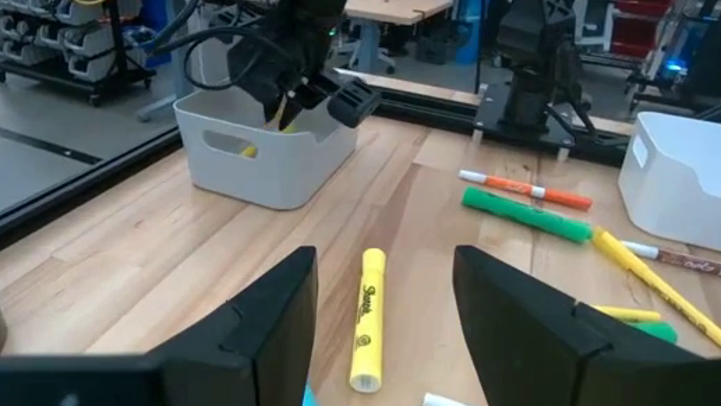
For this image, determine the depth of the point at 102,169. [inches] A rough figure will do.
The depth is 17 inches.
Depth difference? the point at 374,223 vs. the point at 479,324. [inches] A rough figure will do.
Approximately 13 inches.
How far is the point at 322,403 from where the picture was taken, in inches? A rough figure will do.
The camera is 10 inches from the point at 322,403.
Work out whether the point at 197,275 or the point at 59,345 is the more distant one.
Looks like the point at 197,275.
What's the depth of the point at 477,141 in this frame, in inches? A rough figure will do.
The depth is 23 inches.
How far off is the point at 197,275 from the point at 479,324, in inches? A rough figure will do.
About 11 inches.
